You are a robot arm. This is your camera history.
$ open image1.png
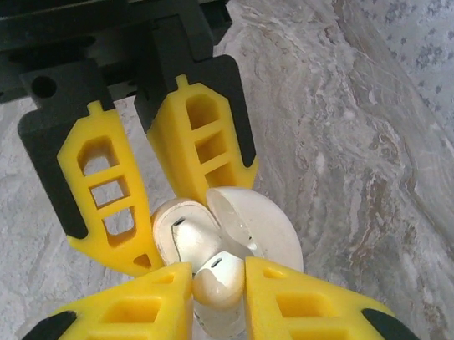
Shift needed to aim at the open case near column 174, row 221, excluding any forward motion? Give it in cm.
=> 1.4 left / 0.9 up
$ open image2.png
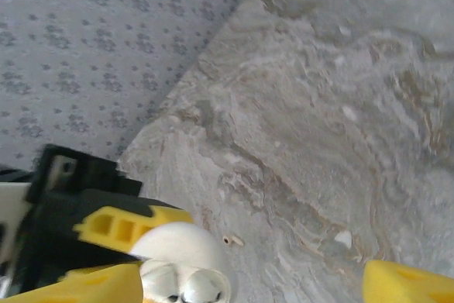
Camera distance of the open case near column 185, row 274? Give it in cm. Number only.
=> 13.2
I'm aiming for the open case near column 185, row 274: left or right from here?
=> left
